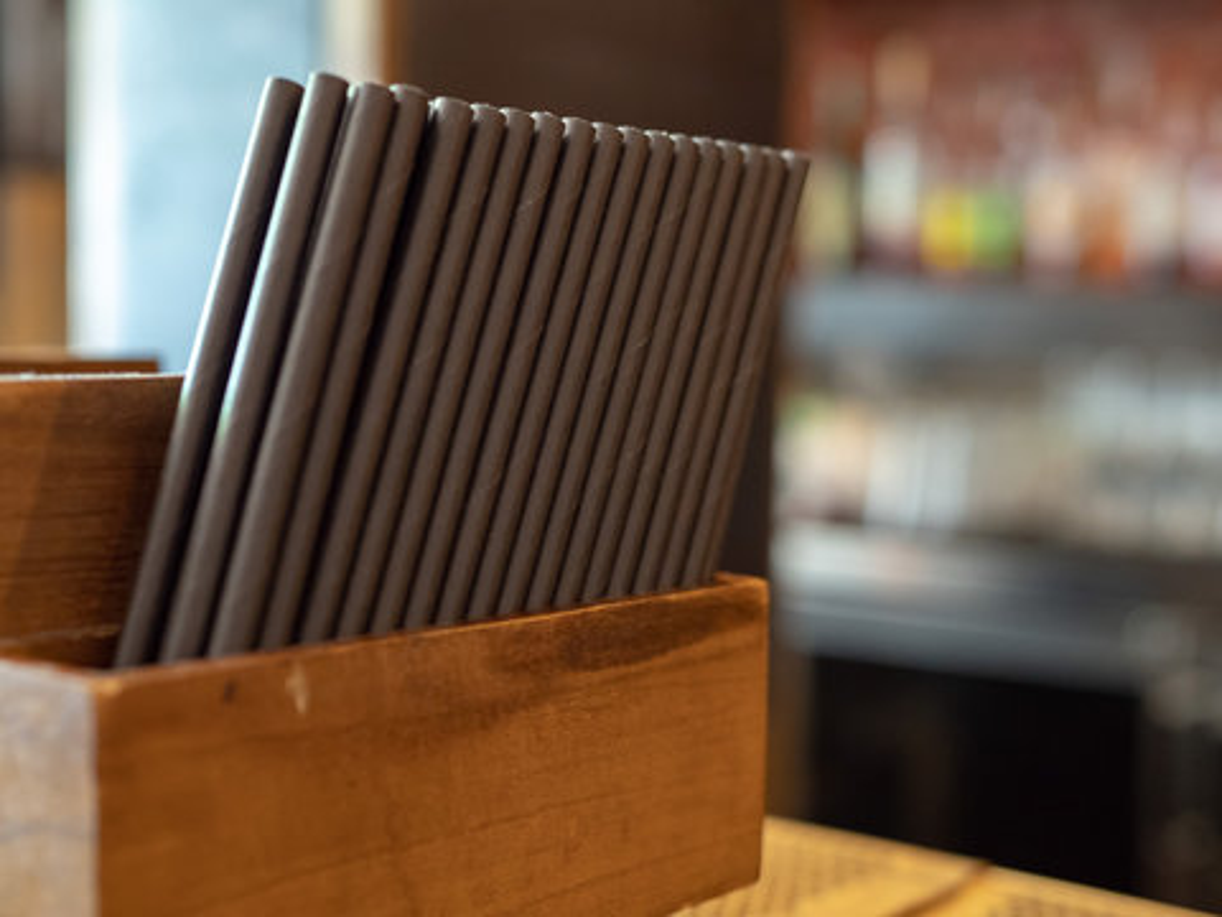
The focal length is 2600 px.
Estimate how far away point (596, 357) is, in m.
0.516
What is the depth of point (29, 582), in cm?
48.3
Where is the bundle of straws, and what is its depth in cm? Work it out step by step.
Pixel: (459, 370)
Endpoints: (123, 630), (800, 161)
Apparent size = √((800 - 123)² + (630 - 161)²) = 824 px
True size ≈ 15.5 cm
Distance = focal length · true size / apparent size = 2600 · 15.5 / 824 = 48.9 cm
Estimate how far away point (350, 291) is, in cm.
47.3
